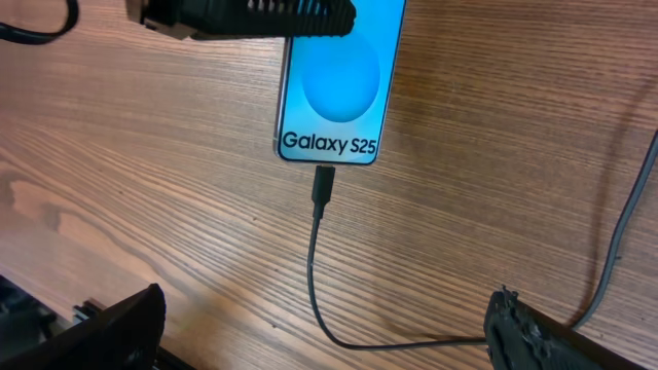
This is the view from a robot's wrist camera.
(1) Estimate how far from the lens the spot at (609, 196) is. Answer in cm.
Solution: 20.2 cm
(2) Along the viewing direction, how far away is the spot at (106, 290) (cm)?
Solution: 45.1 cm
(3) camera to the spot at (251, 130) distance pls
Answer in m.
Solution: 0.308 m
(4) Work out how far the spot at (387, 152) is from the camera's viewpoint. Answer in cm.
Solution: 25.7 cm
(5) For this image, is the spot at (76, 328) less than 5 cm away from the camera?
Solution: No
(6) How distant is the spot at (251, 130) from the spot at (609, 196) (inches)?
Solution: 10.7 in
